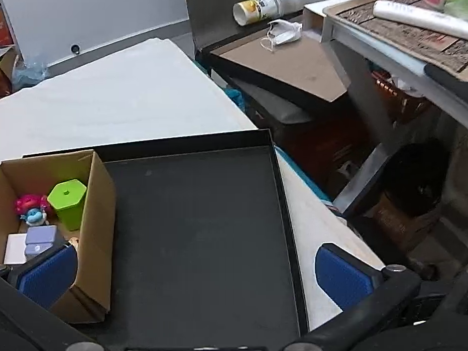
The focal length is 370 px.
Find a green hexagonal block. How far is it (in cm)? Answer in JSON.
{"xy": [68, 201], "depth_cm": 43.9}
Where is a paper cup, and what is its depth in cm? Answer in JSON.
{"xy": [252, 10], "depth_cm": 85.4}
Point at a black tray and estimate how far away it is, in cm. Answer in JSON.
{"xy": [200, 226], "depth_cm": 46.1}
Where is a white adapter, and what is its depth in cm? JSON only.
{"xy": [17, 248], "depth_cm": 42.2}
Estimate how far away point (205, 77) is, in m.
0.700
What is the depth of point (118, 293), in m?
0.405
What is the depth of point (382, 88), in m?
0.559
